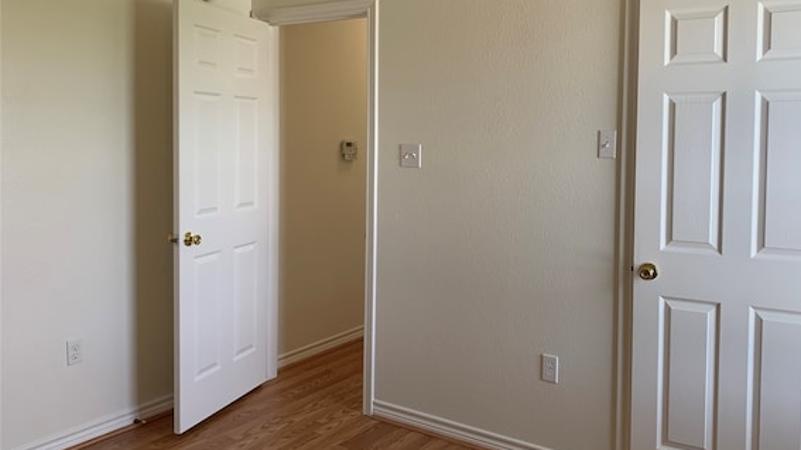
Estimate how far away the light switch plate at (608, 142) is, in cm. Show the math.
Edge pixels: (607, 129), (606, 159)
Real size ≈ 11.9 cm
Size in the image = √((607 - 606)² + (159 - 129)²) = 30 px
Focal length ≈ 670 px
Depth = focal length × real size / size in the image = 670 × 11.9 / 30 = 265.8 cm
